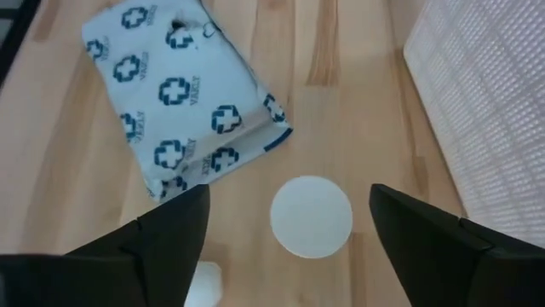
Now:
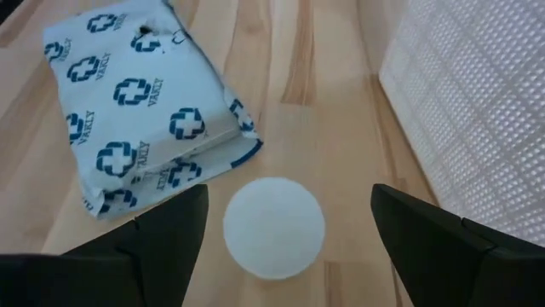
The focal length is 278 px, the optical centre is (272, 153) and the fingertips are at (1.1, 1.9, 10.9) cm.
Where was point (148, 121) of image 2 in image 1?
[192, 119]
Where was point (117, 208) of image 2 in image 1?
[172, 192]
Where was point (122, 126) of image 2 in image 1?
[170, 125]
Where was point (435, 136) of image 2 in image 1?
[455, 121]
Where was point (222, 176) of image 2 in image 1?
[257, 159]
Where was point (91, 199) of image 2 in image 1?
[153, 188]
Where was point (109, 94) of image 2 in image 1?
[154, 94]
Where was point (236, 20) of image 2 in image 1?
out of view
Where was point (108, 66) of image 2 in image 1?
[149, 66]
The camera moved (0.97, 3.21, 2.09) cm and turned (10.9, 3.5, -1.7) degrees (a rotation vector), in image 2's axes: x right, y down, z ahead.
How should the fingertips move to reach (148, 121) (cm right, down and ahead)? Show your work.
Same point in image 1: (192, 119)
Lens distortion: small
Corrected for the turn = (192, 119) rotated by (-10.9, -3.5, 1.7) degrees = (174, 169)
Shift in y = 169 - 121 = 48 px
Pixels from centre = 169 - 153 = 16 px
Depth = (focal length * move down - pixels from centre * move ahead) / shift = (278 * 3.21 - 16 * 2.09) / 48 = (892.38 - 33.44) / 48 = 858.94 / 48 = 17.9 cm
Right of the camera = (x - centre x) * depth / focal length = (148 - 272) * 17.9 / 278 = -8.0 cm
Down from the camera = (y - centre y) * depth / focal length = (121 - 153) * 17.9 / 278 = -2.1 cm
Offset = (right, down, depth) - fingertips = (-8.0, -2.1, 17.9) - (1.1, 1.9, 10.9) = (-9.1, -4.0, 7.0) cm
If I closed now, would that point be between the fingertips? no
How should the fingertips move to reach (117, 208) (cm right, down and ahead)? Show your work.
Same point in image 1: (172, 192)
Lens distortion: small
Corrected for the turn = (172, 192) rotated by (-10.9, -3.5, 1.7) degrees = (145, 246)
Shift in y = 246 - 208 = 38 px
Pixels from centre = 246 - 153 = 93 px
Depth = (focal length * move down - pixels from centre * move ahead) / shift = (278 * 3.21 - 93 * 2.09) / 38 = (892.38 - 194.37) / 38 = 698.01 / 38 = 18.4 cm
Right of the camera: about -10.4 cm
Down from the camera: about 3.7 cm
Offset = (right, down, depth) - fingertips = (-10.4, 3.7, 18.4) - (1.1, 1.9, 10.9) = (-11.5, 1.8, 7.5) cm
If I closed now, would that point be between the fingertips? no
